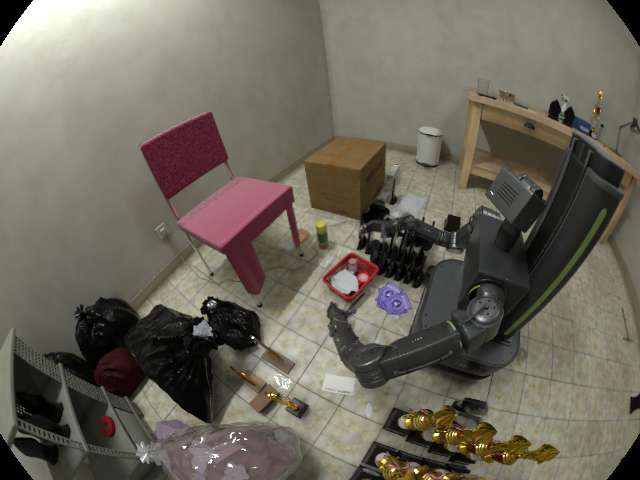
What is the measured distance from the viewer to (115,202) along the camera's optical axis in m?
0.878

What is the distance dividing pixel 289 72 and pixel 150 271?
201.3 centimetres

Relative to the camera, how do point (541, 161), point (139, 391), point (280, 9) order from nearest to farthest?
point (139, 391) < point (280, 9) < point (541, 161)

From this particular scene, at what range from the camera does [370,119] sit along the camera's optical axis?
2326mm

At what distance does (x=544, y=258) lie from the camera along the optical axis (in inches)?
14.56

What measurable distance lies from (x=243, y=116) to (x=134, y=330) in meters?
1.578

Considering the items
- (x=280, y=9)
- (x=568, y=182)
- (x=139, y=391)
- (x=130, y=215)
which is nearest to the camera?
(x=568, y=182)

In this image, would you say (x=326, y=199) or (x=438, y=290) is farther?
(x=326, y=199)

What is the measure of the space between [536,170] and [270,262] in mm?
2636

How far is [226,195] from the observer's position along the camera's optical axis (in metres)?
1.045

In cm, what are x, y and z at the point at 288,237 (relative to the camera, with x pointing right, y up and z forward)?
(-20.7, 1.6, 147.2)

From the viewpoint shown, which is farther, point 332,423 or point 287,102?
point 287,102

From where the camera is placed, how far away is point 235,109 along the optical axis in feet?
4.572

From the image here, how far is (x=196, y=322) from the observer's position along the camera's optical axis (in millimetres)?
715

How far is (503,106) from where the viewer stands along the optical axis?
102.9 cm

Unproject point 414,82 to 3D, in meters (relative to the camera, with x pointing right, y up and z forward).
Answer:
(0.967, 1.612, 1.772)

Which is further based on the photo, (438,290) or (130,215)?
(130,215)

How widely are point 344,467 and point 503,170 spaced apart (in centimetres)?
106.7

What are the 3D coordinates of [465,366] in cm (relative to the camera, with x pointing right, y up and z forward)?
(51.0, -44.4, 58.8)

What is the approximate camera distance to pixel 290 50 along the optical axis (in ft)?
5.126

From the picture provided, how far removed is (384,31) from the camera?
151.6cm

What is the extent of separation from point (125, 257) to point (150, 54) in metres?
1.215

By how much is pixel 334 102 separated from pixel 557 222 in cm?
266.2
